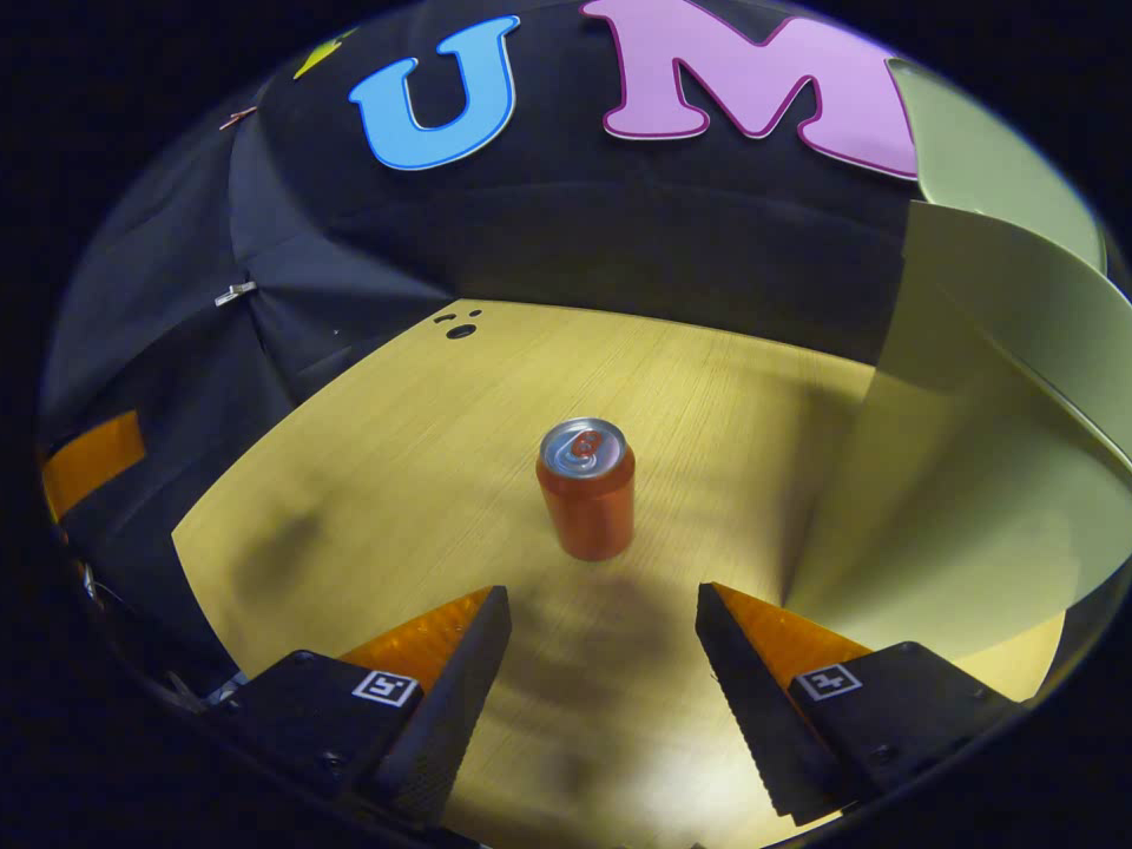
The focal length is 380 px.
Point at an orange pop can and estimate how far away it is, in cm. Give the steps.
Pixel: (585, 489)
Endpoints: (543, 489), (633, 489)
Span in the image = 633 - 543 = 90 px
Physical span ≈ 5.5 cm
Distance from the camera = focal length × physical span / span in the image = 380 × 5.5 / 90 = 23.2 cm
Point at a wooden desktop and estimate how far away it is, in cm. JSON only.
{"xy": [396, 472], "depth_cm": 38.2}
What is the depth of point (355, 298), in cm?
64.6
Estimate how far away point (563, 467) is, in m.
0.218
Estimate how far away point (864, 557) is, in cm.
14.0
